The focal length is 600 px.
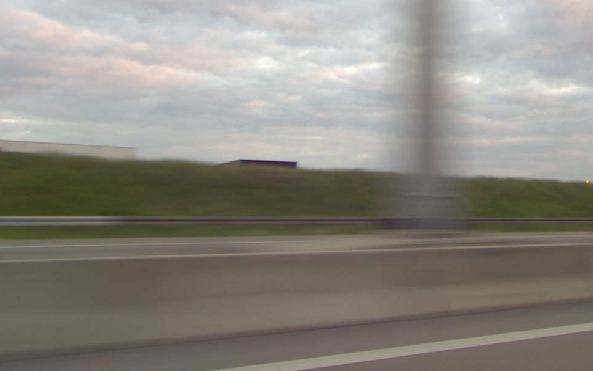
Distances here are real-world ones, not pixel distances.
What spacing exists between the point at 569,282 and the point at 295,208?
2339cm

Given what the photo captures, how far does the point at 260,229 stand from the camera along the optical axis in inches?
1148

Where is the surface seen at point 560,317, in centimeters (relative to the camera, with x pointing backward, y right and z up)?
(-758, 349, -167)

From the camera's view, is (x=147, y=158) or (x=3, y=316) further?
(x=147, y=158)

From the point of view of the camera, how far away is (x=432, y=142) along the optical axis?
8.57 m

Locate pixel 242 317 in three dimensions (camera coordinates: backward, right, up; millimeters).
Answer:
(-6379, -556, -1325)

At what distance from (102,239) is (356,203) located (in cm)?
1465

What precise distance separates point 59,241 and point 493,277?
18447 mm

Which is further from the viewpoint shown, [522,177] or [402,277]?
[522,177]

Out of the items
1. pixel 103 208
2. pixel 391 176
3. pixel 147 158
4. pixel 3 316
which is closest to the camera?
pixel 3 316

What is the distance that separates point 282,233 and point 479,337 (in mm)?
22138

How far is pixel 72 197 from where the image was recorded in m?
27.5

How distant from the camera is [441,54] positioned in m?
8.73

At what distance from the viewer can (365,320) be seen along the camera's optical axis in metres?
6.82

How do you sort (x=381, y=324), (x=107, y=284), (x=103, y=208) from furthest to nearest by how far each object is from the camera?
(x=103, y=208)
(x=381, y=324)
(x=107, y=284)

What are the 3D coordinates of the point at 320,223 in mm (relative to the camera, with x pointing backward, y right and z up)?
(-26685, 1122, -1599)

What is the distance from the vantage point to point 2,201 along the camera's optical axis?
86.9 feet

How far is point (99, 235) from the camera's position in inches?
1010

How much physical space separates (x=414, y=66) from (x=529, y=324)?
12.3 ft

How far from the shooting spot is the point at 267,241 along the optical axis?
23738 mm

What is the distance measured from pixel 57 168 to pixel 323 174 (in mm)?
14099

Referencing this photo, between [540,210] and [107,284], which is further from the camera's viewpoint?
[540,210]

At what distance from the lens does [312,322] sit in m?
6.55
